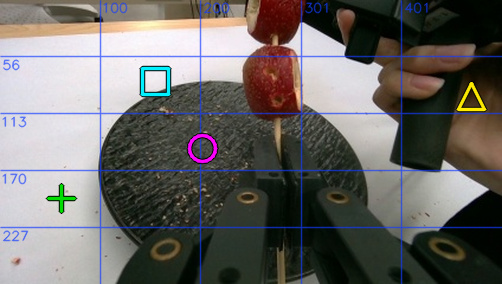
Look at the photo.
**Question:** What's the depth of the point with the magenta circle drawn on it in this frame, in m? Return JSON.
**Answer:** {"estimate_m": 0.221}

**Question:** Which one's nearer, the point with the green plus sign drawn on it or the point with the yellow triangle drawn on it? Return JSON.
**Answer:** {"estimate": "point with the yellow triangle drawn on it"}

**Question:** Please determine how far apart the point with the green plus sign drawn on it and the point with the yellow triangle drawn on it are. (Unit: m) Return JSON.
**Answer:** {"estimate_m": 0.261}

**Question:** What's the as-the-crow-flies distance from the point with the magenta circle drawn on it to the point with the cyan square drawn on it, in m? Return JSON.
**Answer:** {"estimate_m": 0.131}

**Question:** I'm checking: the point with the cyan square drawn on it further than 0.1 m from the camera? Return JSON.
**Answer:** {"estimate": true}

